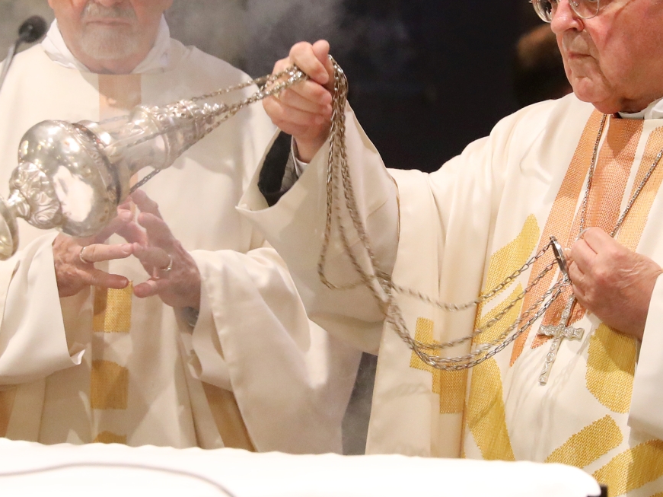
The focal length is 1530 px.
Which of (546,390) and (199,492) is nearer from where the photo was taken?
(199,492)

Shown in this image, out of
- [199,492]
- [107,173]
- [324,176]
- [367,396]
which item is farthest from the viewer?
[367,396]

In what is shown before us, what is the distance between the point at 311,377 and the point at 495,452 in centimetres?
55

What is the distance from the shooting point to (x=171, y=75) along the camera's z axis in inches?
152

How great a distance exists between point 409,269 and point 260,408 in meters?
0.48

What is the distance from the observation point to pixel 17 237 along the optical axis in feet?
9.21

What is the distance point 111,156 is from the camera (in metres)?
2.79

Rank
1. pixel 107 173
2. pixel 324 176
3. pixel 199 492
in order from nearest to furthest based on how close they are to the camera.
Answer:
1. pixel 199 492
2. pixel 107 173
3. pixel 324 176

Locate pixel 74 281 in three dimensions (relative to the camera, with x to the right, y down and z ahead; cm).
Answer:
(-58, 8, 344)

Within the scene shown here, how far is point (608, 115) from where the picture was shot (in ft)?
11.6

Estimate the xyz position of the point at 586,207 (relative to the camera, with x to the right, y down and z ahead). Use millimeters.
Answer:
(571, -92, 3424)

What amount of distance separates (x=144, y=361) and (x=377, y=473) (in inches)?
64.5

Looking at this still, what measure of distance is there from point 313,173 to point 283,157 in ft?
0.52

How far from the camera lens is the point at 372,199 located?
3442mm

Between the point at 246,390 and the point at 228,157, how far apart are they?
2.06 ft

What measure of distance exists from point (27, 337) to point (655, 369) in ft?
4.57

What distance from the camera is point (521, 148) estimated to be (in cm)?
365

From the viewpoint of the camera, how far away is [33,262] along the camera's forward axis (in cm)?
347

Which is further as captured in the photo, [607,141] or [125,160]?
[607,141]

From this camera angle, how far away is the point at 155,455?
2274 mm

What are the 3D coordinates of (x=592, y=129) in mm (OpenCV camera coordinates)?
(609, -277, 3564)

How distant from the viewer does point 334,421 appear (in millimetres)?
3717

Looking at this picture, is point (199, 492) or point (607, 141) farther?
point (607, 141)
